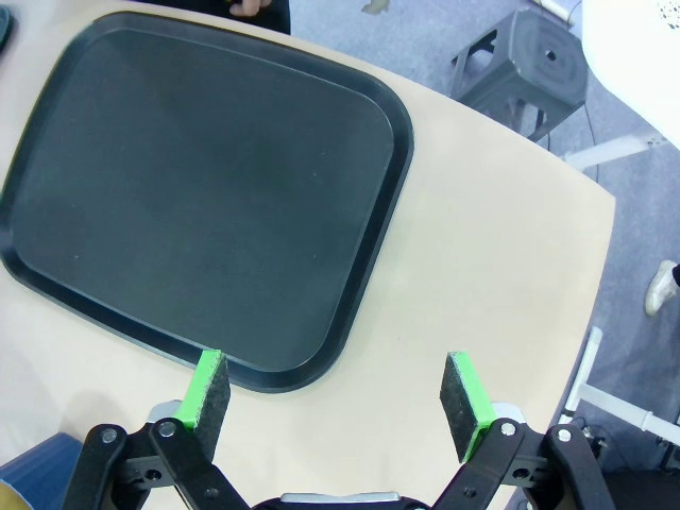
From the lens, pixel (185, 379) is about 29.6 cm away.
Seen from the camera, pixel (387, 394) lies at a depth of 31.7 cm.
Pixel (358, 83) lies at roughly 30.2 cm from the camera.
